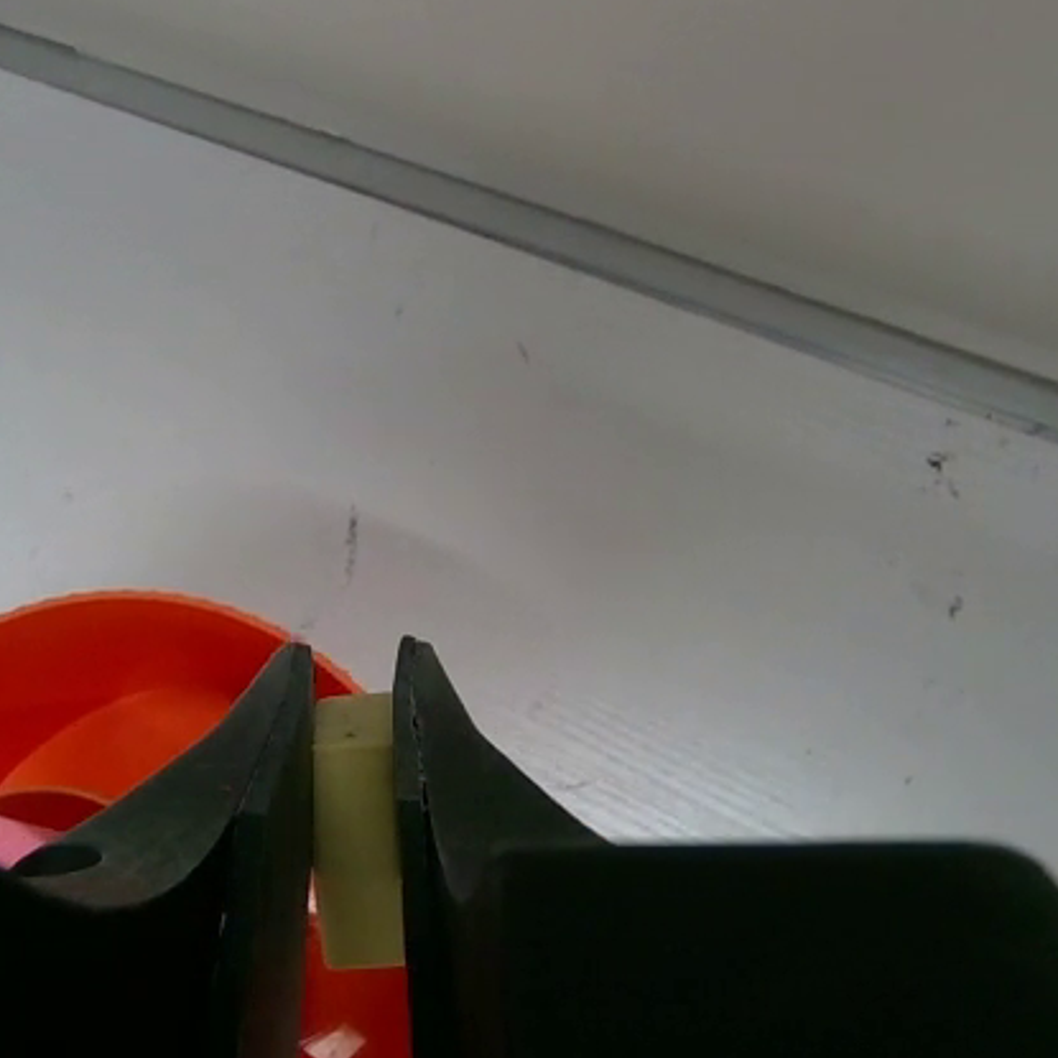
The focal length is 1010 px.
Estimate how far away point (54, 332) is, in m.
0.355
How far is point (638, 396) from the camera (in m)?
0.318
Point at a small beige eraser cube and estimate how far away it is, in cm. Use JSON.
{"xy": [355, 811], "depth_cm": 12.2}
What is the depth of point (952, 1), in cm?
22.4
